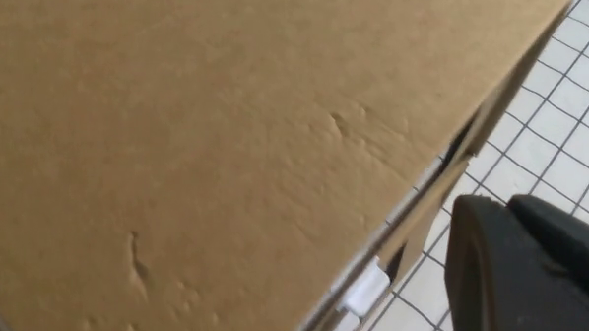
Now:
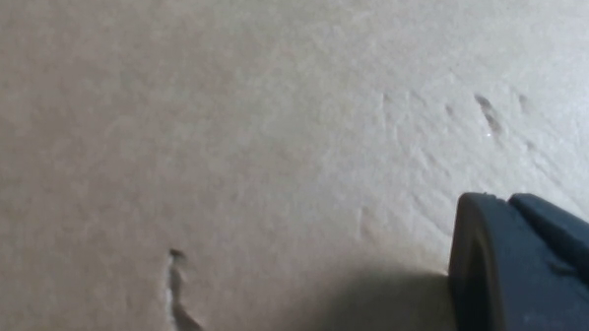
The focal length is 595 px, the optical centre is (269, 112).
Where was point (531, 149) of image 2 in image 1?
[368, 142]
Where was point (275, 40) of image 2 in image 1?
[194, 105]
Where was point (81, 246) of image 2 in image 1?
[85, 235]
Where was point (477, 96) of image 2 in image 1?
[333, 114]
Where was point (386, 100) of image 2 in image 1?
[267, 129]
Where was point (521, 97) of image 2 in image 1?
[367, 109]
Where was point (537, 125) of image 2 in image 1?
[376, 126]
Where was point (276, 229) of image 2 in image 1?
[191, 214]
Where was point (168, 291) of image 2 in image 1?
[131, 252]
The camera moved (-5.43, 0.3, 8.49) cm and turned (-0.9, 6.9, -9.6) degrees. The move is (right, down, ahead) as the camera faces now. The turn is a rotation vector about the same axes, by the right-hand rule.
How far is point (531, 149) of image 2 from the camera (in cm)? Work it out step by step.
In image 1: (368, 142)
Lens distortion: small
With the camera's turn undone = (368, 142) rotated by (0.9, -6.9, 9.6) degrees = (290, 142)
Disparity in x = 290 - 531 = -241 px
Pixels from centre = 290 - 269 = 21 px
Depth = (focal length · move right - pixels from centre · move ahead) / disparity = (595 · (-5.43) - 21 · 8.49) / (-241) = (-3230.85 - 178.29) / (-241) = -3409.14 / (-241) = 14.1 cm
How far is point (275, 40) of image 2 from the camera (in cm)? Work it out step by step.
In image 1: (194, 105)
Lens distortion: small
With the camera's turn undone = (194, 105) rotated by (0.9, -6.9, 9.6) degrees = (123, 77)
Disparity in x = 123 - 275 = -152 px
Pixels from centre = 123 - 269 = -146 px
Depth = (focal length · move right - pixels from centre · move ahead) / disparity = (595 · (-5.43) - (-146) · 8.49) / (-152) = (-3230.85 - (-1239.54)) / (-152) = -1991.31 / (-152) = 13.1 cm
